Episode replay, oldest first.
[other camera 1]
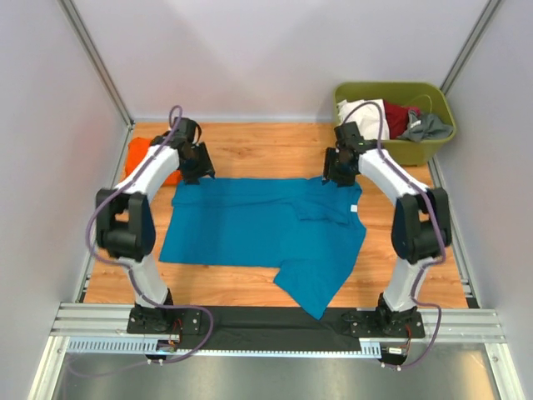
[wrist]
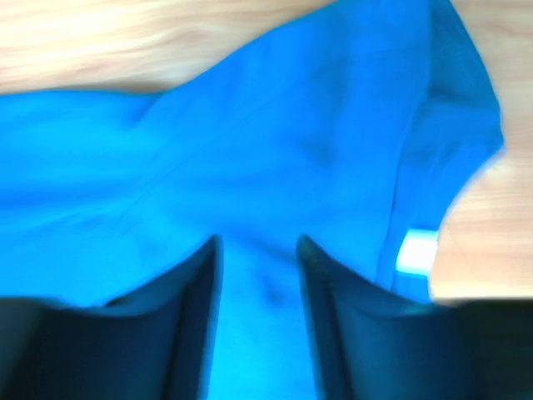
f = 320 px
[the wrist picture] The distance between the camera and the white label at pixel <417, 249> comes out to 21 cm.
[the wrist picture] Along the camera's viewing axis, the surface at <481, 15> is 16 cm out.
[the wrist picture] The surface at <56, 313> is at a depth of 3 cm.
